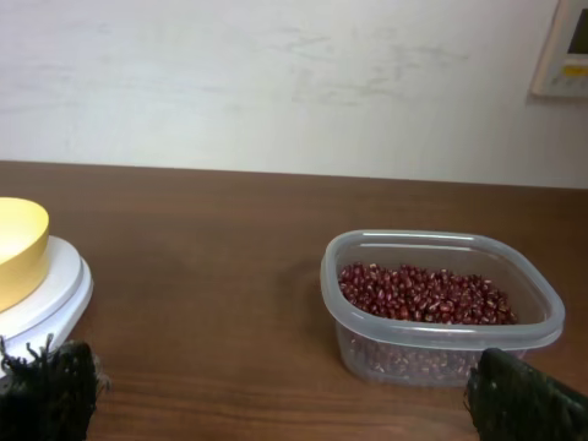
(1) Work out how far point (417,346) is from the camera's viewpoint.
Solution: It's roughly 24.3 cm from the lens.
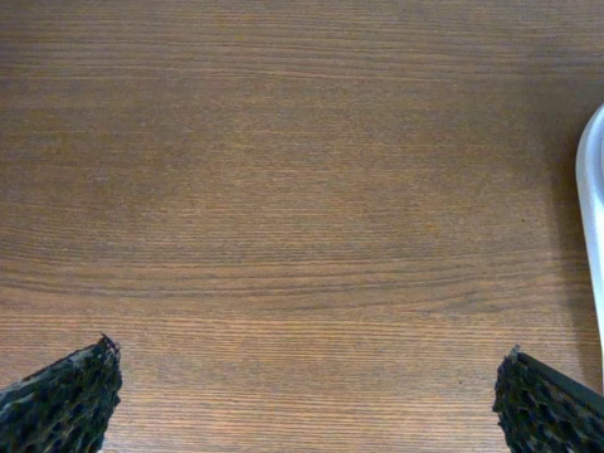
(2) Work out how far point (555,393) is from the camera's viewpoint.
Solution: It's roughly 7.6 cm from the lens.
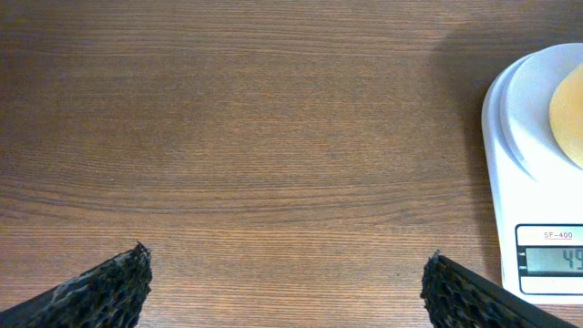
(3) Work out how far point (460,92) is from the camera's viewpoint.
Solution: It's roughly 29.3 cm from the lens.
